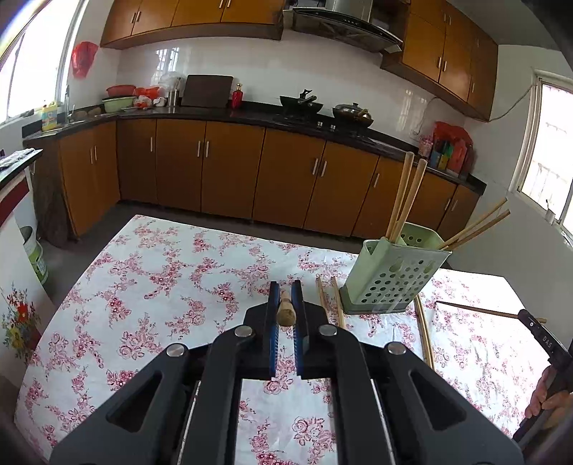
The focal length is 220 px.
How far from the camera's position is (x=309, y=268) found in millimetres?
379

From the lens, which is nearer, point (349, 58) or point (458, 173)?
point (349, 58)

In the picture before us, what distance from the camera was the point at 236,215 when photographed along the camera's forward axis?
1.51 m

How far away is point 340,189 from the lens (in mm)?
1405

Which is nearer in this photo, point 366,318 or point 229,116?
point 366,318

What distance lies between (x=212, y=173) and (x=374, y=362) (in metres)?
1.44

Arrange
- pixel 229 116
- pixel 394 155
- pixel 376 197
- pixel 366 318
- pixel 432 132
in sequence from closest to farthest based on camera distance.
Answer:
pixel 366 318 → pixel 229 116 → pixel 394 155 → pixel 376 197 → pixel 432 132

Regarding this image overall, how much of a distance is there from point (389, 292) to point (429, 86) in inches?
77.31

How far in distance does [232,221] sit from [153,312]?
4.491 feet

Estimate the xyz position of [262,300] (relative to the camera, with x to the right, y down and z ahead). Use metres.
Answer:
(-0.033, 0.096, 0.301)

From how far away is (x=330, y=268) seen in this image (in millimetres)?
386

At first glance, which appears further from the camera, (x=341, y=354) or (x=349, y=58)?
(x=349, y=58)

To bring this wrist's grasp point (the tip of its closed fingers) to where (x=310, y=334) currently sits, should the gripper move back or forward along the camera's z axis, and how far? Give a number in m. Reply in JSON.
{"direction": "back", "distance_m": 0.056}

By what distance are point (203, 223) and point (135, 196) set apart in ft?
2.07

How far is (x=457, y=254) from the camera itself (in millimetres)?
1617

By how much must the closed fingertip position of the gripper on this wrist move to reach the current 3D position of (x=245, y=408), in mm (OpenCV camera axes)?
(-41, 144, 39)

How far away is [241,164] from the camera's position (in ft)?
4.29

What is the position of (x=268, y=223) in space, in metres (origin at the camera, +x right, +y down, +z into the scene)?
(-0.128, -0.068, 1.619)

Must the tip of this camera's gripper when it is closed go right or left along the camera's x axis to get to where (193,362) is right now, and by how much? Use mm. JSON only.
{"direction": "left", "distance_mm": 31}

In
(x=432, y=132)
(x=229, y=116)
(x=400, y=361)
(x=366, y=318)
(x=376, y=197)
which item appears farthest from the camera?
(x=432, y=132)

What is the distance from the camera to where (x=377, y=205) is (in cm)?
146.4

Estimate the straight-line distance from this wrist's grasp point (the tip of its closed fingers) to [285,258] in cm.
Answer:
25.4

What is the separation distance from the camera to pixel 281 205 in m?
1.48

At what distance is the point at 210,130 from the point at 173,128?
0.26 metres

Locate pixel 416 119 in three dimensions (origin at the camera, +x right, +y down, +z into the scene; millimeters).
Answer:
(1205, -1046, 1580)

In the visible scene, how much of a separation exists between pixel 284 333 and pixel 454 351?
307 mm

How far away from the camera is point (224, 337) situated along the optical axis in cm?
7.0
